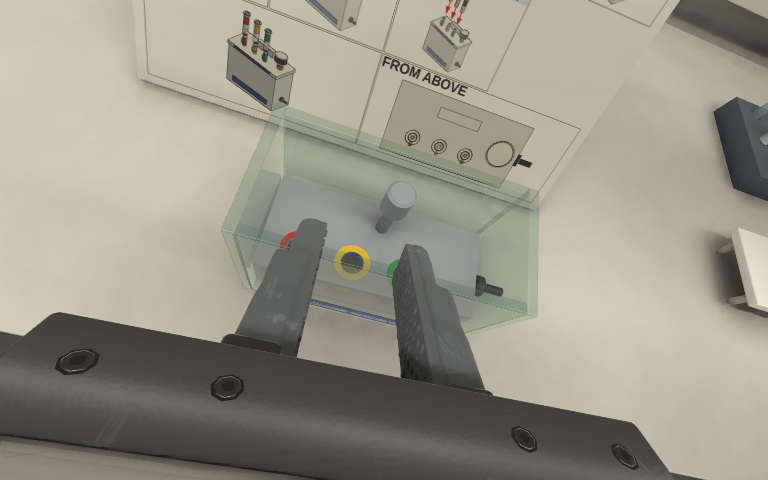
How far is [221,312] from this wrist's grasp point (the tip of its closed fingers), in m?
0.18

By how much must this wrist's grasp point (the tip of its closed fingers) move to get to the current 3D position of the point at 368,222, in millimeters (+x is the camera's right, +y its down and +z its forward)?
(-2, -19, 127)

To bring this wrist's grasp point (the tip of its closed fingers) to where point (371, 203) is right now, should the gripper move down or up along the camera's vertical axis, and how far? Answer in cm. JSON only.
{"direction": "up", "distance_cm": 3.5}

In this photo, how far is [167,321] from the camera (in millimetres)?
272

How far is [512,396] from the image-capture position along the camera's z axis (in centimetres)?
31.9

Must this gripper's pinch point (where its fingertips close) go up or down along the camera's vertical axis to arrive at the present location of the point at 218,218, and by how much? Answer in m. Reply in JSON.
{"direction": "up", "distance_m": 0.024}

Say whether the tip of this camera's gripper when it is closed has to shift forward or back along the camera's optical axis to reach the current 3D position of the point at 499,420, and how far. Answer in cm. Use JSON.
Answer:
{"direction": "back", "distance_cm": 8.8}

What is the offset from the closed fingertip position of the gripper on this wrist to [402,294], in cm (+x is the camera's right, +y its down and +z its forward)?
(1.7, 1.5, -1.8)

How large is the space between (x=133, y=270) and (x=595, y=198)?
486 mm

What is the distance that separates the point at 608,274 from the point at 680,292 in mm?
99

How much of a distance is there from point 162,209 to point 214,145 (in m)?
0.08

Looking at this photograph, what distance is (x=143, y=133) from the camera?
1.055 feet

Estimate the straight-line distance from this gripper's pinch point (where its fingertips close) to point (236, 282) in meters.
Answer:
0.18

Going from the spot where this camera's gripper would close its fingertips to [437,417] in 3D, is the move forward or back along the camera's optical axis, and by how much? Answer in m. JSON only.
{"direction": "back", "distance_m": 0.091}

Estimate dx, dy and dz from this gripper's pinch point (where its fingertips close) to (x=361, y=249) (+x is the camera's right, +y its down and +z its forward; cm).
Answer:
(-0.7, 0.2, 11.7)

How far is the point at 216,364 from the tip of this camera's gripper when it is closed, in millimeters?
98

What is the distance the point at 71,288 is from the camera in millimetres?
264

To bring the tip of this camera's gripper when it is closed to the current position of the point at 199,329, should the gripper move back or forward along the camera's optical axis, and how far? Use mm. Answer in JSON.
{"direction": "forward", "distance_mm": 123}

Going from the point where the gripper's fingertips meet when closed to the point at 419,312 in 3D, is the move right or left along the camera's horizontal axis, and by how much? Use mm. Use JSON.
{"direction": "right", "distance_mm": 21}

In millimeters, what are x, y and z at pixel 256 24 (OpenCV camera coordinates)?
(-109, -184, 305)
